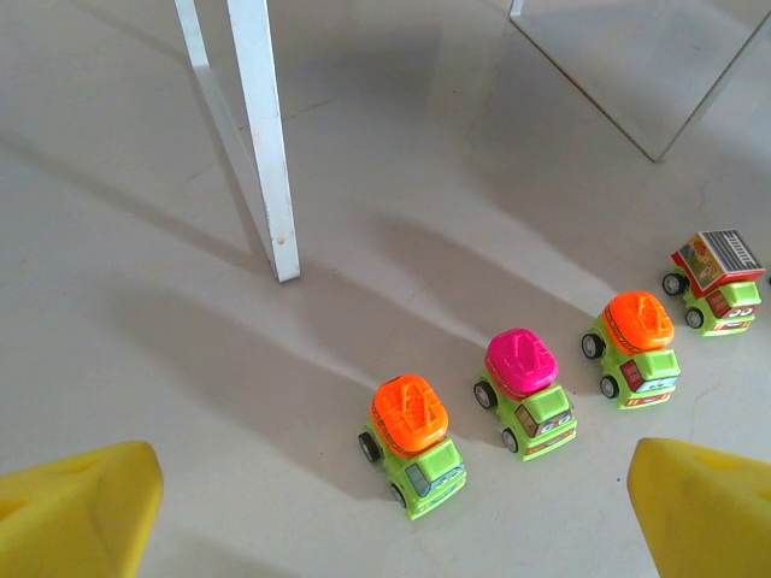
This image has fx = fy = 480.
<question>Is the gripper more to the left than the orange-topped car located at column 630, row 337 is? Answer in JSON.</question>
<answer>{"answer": true}</answer>
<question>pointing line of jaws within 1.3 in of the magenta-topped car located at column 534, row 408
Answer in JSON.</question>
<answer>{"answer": false}</answer>
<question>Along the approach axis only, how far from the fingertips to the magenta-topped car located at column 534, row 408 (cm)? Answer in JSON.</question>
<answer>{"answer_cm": 9}</answer>
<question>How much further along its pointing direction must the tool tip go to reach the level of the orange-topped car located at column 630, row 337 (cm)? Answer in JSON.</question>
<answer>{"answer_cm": 12}</answer>
